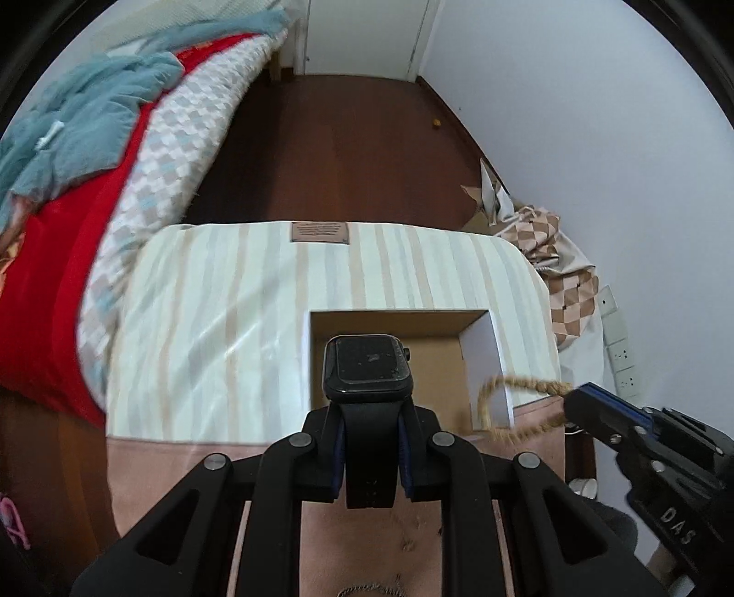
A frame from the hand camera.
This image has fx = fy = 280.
> I need to know: is the spot at pixel (290, 148) nearer the camera than the spot at pixel (538, 262) is?
Nope.
> What's the camera depth reading for the spot at pixel (348, 86) (cm)?
It's roughly 143.6 centimetres from the lens.
> What's the front-to-back distance from the spot at pixel (395, 405) to the spot at pixel (569, 466), relative to the camera (cm)?
It's 60.1 centimetres deeper.
> For this image, determine the depth of the spot at pixel (344, 89). Answer in cm.
It's roughly 139.9 centimetres from the lens.
> How far off is the spot at pixel (469, 256) from whoever took this picture (cm)?
Close to 36.6 centimetres.
